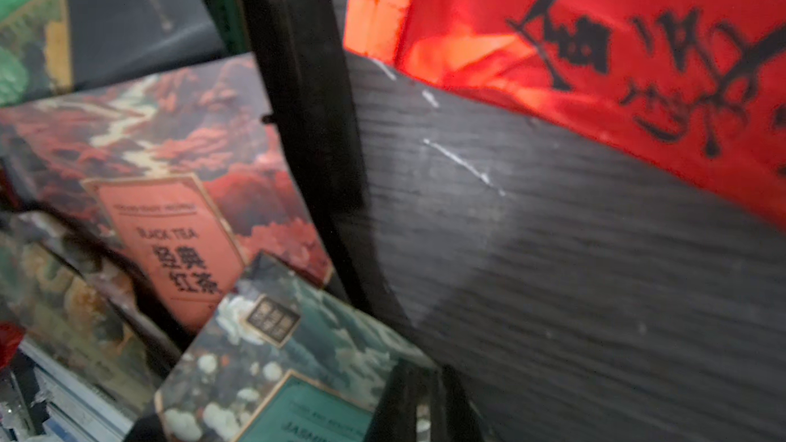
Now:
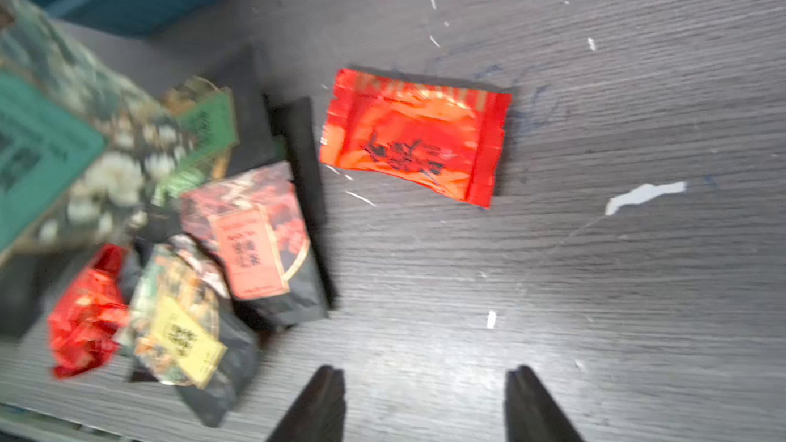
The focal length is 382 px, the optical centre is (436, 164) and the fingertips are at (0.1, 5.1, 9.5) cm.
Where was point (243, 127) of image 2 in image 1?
out of view
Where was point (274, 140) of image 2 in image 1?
out of view
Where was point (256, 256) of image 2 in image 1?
[209, 278]
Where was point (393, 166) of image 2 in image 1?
[634, 117]
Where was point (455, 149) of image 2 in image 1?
out of view
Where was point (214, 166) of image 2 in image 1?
[44, 47]
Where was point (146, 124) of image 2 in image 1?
out of view
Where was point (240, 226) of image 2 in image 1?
[159, 214]
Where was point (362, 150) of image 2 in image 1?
[501, 31]
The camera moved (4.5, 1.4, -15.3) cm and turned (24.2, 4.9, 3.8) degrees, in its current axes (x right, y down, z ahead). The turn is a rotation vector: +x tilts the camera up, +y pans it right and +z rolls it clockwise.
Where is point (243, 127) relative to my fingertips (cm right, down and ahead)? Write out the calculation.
Match in image 1: out of view, so can't triangulate
Depth ≈ 22.6 cm
Right of the camera = (x − centre x) × depth / focal length = (243 − 436) × 22.6 / 382 = -11.4 cm
Down from the camera = (y − centre y) × depth / focal length = (127 − 164) × 22.6 / 382 = -2.2 cm
Offset = (right, down, depth) − fingertips = (-11.4, -2.2, 22.6) − (0.1, 5.1, 9.5) = (-11.5, -7.3, 13.1) cm
Is that point where the fingertips would close? no
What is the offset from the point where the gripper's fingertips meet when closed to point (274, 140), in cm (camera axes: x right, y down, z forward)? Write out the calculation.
Match in image 1: out of view, so can't triangulate
Depth ≈ 23.0 cm
Right of the camera ≈ -9.7 cm
Down from the camera ≈ -1.3 cm
Offset = (right, down, depth) − fingertips = (-9.7, -1.3, 23.0) − (0.1, 5.1, 9.5) = (-9.8, -6.4, 13.5) cm
Is that point where the fingertips would close? no
